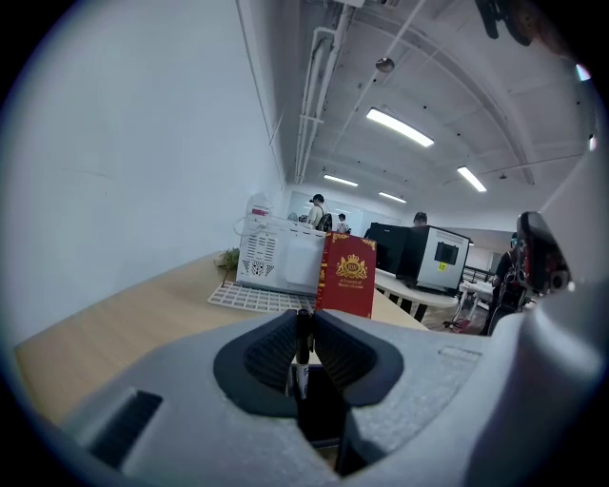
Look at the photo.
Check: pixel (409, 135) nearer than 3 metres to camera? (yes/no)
Yes
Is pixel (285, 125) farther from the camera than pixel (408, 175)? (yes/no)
No
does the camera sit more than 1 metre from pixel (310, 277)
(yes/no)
No
